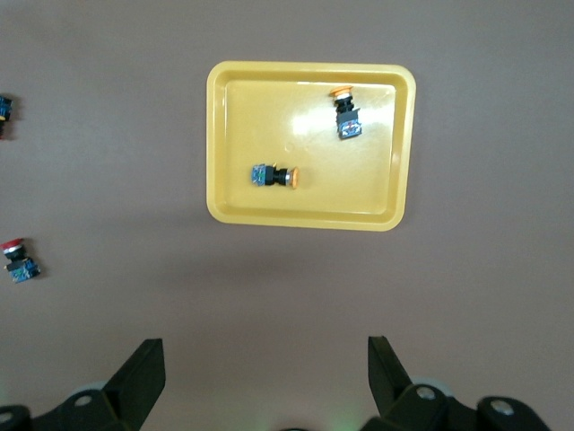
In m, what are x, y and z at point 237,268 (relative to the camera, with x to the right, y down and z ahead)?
(-0.095, 0.094, 0.637)

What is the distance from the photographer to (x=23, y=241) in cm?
66.5

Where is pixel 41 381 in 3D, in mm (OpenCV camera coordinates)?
(-516, 342, 717)

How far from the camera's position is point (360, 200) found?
1.968 feet

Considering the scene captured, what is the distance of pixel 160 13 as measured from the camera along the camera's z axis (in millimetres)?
572

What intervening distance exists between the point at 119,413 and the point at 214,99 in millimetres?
527

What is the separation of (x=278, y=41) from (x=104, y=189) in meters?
0.405

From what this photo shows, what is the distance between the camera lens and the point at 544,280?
23.31 inches

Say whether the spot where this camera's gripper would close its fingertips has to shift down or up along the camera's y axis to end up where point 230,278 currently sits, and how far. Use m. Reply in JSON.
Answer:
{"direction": "down", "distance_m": 0.054}

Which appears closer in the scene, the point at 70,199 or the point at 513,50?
the point at 513,50

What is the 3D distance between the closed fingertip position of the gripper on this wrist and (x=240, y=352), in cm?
54.7

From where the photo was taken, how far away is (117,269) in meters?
0.659

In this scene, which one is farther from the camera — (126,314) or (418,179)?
(126,314)

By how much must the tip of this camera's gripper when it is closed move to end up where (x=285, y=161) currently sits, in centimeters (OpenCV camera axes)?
(0.5, -15.5, 43.4)

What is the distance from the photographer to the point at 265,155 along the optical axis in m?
0.599

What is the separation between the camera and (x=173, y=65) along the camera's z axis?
0.585 m

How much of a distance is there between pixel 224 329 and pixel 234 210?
0.232m

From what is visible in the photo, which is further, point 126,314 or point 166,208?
point 126,314

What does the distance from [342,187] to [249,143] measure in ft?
0.577

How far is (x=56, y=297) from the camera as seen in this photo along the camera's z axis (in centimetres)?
68.1

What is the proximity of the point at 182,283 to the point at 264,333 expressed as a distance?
181mm

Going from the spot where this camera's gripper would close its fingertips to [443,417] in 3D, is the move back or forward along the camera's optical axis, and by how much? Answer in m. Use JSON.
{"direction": "back", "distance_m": 0.069}

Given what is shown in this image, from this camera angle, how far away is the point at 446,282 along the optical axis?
0.608 metres

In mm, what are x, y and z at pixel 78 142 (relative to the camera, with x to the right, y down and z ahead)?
(-381, -135, 622)

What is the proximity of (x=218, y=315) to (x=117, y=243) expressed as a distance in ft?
0.767
